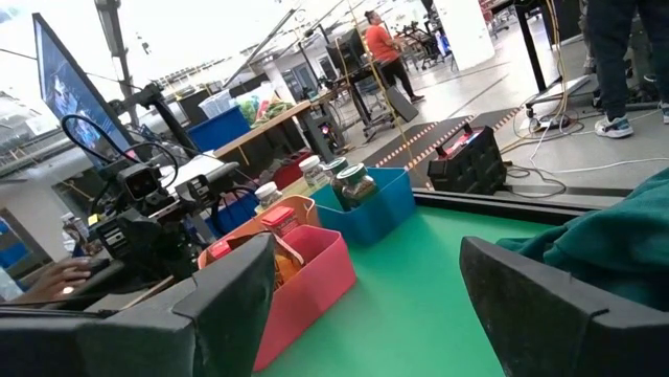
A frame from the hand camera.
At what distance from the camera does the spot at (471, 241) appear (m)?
0.102
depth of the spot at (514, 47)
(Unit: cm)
506.9
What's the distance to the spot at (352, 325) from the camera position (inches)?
14.5
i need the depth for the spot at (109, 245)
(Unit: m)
0.489
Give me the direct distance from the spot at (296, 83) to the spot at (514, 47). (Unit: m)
3.319
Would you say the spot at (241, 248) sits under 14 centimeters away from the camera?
yes
